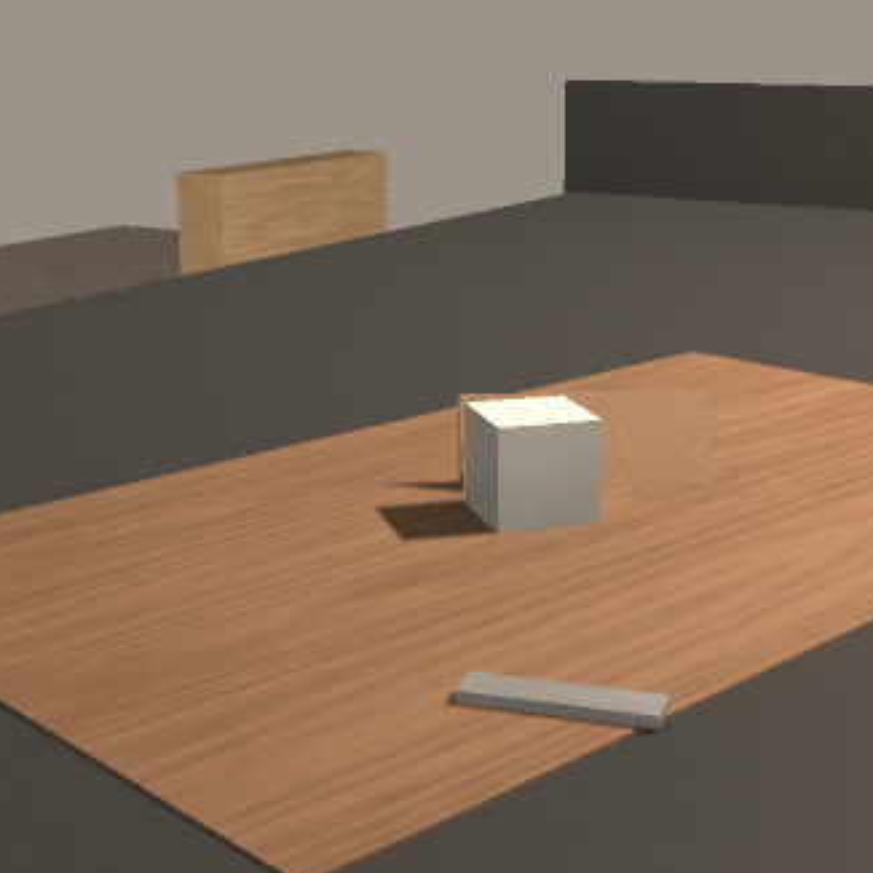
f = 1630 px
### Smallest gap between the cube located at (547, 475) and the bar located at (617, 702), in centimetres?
17.5

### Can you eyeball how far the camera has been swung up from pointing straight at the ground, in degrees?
75

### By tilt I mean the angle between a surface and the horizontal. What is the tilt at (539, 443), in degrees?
90

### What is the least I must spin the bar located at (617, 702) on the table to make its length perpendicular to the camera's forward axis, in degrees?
17

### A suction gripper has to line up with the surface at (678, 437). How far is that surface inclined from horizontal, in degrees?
66

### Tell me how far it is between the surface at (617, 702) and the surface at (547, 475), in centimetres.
21.1

